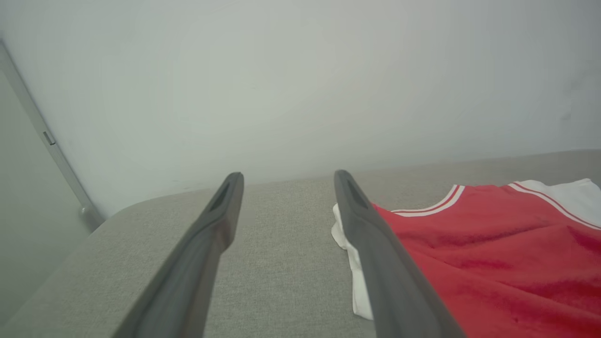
Input: Estimate depth: the spot at x=219, y=232. In millimeters, please.
Output: 77 mm
Input: What depth does the camera see the spot at x=467, y=248 at (millimeters)?
Output: 241 mm
Input: Kindly provide the distance between the spot at x=219, y=232 and the spot at x=467, y=248. In millimeters, please.
Output: 273 mm
